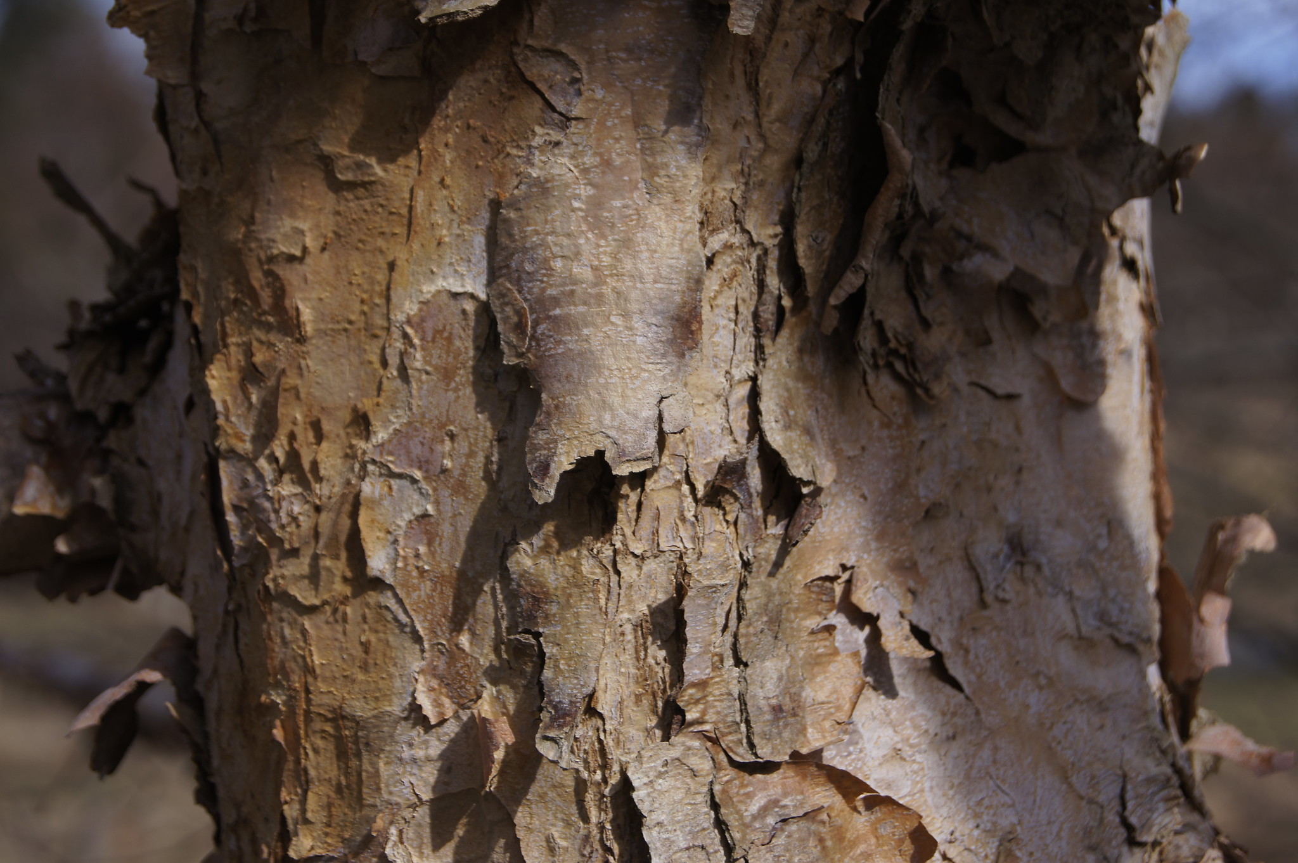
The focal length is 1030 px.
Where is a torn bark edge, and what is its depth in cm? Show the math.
Location: (1202, 609)
Edges: (1181, 739), (1238, 515)
Span in the image = √((1238 - 1181)² + (739 - 515)²) = 231 px
Physical span ≈ 5.3 cm
Depth = focal length · physical span / span in the image = 1030 · 5.3 / 231 = 23.6 cm
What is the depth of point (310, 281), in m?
0.180
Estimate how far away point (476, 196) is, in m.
0.171
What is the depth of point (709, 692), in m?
0.170
